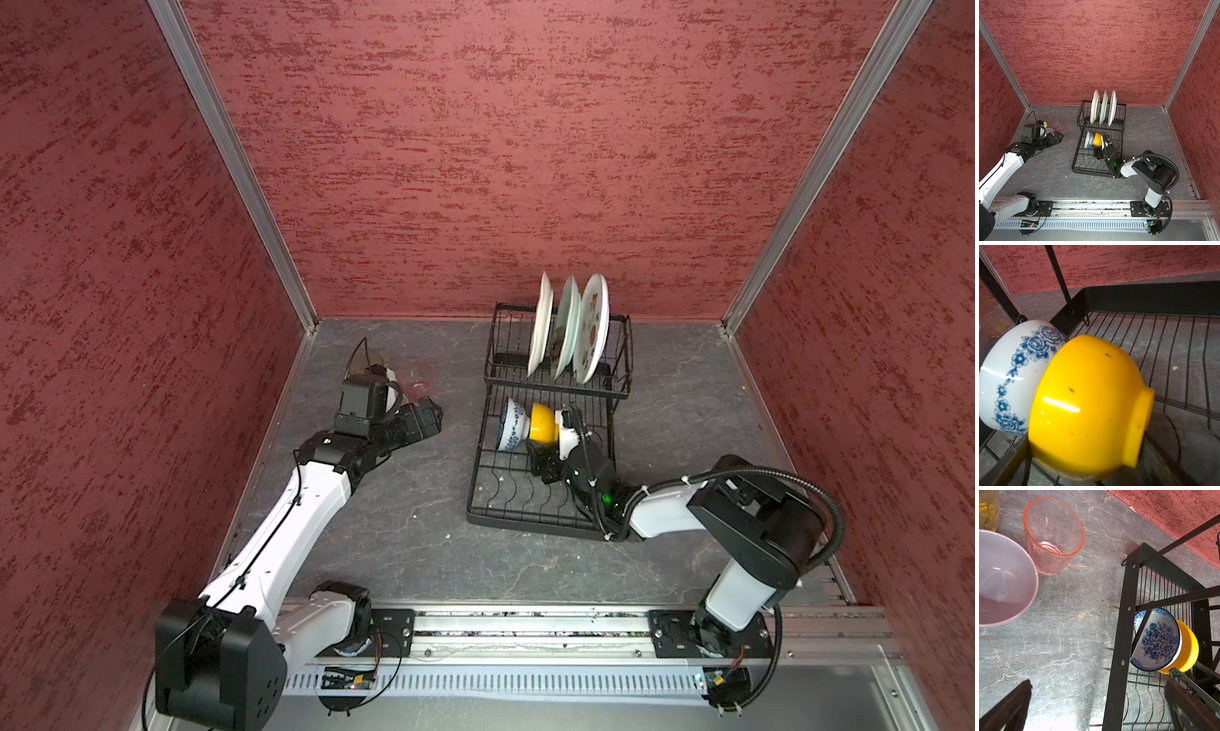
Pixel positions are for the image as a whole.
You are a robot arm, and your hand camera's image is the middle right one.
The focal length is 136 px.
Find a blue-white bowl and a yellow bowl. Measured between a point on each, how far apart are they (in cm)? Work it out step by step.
Blue-white bowl: pixel (1010, 378), depth ≈ 10.0 cm
Yellow bowl: pixel (1089, 403), depth ≈ 6.7 cm
Offset in the image plane ≈ 5.8 cm
Depth offset = 10.0 − 6.7 = 3.3 cm
Straight-line distance = √(offset in the image plane² + depth offset²) = √(5.8² + 3.3²) = 6.7 cm
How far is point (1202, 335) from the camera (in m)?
0.206
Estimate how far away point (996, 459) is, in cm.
17.4
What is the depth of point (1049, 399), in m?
0.070
